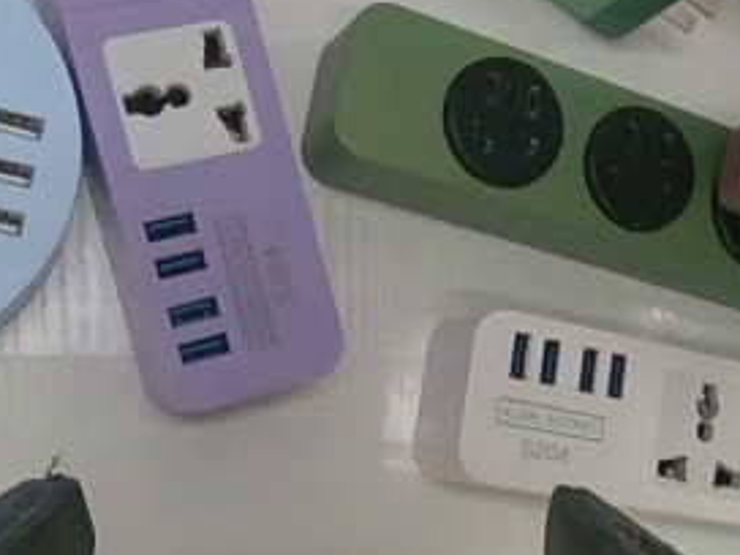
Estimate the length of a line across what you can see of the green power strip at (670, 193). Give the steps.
Physical span ≈ 5.0 cm
Edge pixels: (644, 278), (695, 114)
Span in pixels = √((695 - 644)² + (278 - 114)²) = 172 px
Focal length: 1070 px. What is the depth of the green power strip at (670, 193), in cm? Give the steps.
Distance = focal length · physical span / span in pixels = 1070 · 5.0 / 172 = 31.1 cm
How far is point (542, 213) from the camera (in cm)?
29.9
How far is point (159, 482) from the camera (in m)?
0.289
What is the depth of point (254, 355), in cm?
26.9
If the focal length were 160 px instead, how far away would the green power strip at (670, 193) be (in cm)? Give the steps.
Distance = focal length · physical span / span in pixels = 160 · 5.0 / 172 = 4.7 cm
